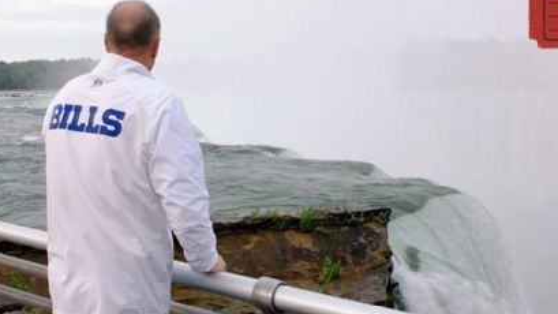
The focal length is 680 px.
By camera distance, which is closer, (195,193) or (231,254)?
(195,193)

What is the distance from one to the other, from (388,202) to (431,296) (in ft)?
12.1

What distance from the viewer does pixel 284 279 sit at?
6716mm

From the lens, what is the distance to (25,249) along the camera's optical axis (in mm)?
6859

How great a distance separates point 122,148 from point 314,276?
498 cm

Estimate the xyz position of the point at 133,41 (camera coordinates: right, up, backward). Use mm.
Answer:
(-459, 362, -2137)

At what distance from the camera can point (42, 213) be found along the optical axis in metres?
11.7

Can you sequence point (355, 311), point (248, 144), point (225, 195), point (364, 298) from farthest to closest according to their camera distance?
point (248, 144) → point (225, 195) → point (364, 298) → point (355, 311)

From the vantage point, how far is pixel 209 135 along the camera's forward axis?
2964cm

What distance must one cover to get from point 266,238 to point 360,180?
24.6ft

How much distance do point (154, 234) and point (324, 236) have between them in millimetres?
5249

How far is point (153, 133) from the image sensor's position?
6.54ft

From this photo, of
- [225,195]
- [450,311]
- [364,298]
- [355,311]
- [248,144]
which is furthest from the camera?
[248,144]

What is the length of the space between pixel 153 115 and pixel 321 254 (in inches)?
207

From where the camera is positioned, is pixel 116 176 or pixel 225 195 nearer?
pixel 116 176

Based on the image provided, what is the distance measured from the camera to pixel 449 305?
817cm

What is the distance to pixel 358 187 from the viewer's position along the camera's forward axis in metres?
13.4

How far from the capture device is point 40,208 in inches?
482

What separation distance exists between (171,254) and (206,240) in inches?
6.4

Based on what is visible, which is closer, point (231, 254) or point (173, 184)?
point (173, 184)

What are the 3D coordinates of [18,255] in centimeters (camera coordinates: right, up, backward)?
(-260, -99, -674)

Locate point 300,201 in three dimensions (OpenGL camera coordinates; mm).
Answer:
(375, -766, -11702)

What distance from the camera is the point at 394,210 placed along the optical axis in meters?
11.0
